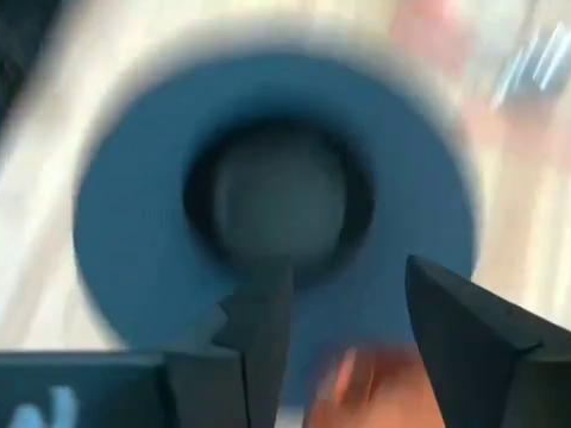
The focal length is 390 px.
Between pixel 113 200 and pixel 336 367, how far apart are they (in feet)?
0.89

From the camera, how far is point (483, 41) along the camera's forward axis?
0.51 meters

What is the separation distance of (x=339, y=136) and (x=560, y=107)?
1.020ft

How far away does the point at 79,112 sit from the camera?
0.44m

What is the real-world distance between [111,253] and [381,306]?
0.26 meters

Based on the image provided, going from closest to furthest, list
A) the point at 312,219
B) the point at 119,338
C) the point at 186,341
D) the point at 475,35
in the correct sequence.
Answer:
1. the point at 186,341
2. the point at 119,338
3. the point at 312,219
4. the point at 475,35

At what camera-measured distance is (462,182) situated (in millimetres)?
426

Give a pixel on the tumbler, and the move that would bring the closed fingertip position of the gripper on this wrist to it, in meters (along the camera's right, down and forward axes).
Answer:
[356,379], offset (0.043, 0.121, 0.211)

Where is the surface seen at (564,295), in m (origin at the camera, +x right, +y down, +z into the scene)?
(0.305, 0.089, 0.401)

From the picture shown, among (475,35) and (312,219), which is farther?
(475,35)

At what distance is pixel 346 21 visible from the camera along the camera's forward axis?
510 millimetres

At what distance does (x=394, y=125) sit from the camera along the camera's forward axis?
447 millimetres

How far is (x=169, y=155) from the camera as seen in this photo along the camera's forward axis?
16.56 inches

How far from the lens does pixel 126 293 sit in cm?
35.6

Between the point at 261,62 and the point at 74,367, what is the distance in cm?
47.9

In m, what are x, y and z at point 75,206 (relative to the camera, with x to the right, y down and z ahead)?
(-0.212, -0.008, 0.401)

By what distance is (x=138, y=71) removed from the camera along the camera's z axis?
0.46 metres

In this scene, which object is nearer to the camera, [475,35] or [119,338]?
[119,338]
